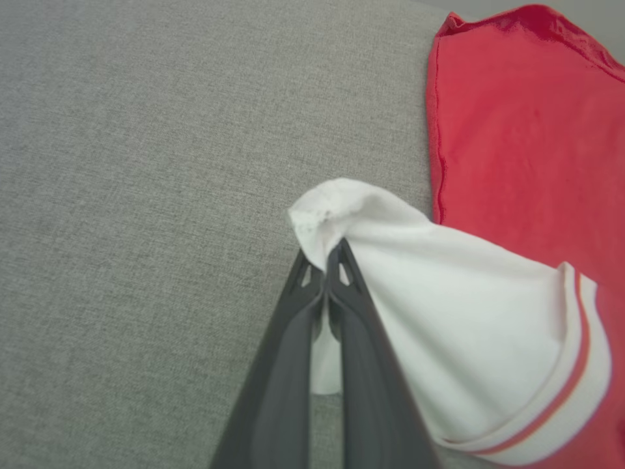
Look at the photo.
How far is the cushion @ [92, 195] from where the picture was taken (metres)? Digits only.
0.156
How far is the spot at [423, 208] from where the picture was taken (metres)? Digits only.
0.174
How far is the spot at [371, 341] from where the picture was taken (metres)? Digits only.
0.069
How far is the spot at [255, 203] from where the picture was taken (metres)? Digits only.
0.164
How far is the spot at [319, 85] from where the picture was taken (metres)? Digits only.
0.210
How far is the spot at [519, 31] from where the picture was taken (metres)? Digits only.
0.265
